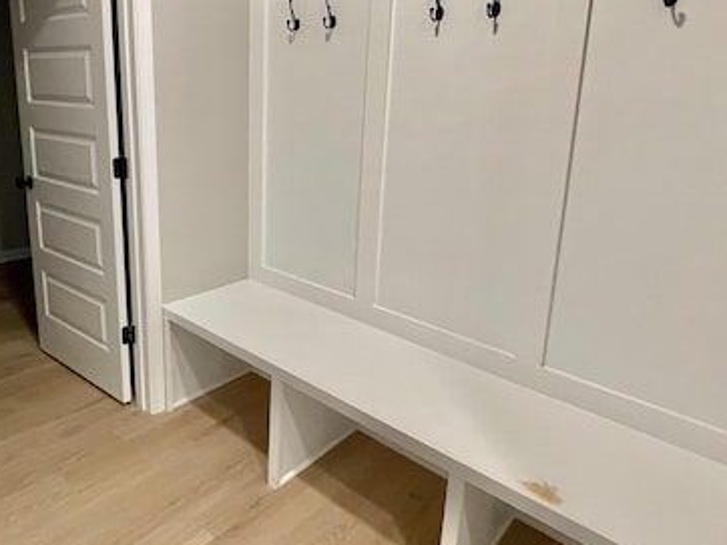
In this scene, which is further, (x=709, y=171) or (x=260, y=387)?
(x=260, y=387)

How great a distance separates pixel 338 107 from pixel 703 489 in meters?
1.62

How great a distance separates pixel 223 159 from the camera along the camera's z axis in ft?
7.33

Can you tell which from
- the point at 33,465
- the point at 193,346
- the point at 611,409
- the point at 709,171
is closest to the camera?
the point at 709,171

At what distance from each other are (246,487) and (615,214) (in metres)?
1.58

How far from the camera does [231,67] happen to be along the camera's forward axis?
2119 millimetres

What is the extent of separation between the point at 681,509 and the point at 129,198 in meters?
2.02

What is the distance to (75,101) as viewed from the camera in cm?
200

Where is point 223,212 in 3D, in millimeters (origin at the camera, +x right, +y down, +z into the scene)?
(-660, -298, 2314)

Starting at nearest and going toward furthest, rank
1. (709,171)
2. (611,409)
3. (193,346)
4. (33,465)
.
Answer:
(709,171), (611,409), (33,465), (193,346)

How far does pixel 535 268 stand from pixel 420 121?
2.06 feet

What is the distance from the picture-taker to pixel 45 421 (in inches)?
87.3

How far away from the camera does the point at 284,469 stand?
2.00 metres

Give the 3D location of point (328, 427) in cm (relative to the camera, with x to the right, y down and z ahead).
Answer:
(-15, 61, 216)

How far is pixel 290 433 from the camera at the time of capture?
1975mm

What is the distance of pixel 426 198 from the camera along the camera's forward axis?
1808 millimetres

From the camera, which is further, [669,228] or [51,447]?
[51,447]

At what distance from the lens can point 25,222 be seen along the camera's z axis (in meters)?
4.06

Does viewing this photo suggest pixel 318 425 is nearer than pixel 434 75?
No

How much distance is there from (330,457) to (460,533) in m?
0.76

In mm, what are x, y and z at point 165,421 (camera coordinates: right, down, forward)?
(-881, 631, 2295)

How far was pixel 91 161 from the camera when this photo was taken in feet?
6.65

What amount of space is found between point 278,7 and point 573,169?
1393 millimetres
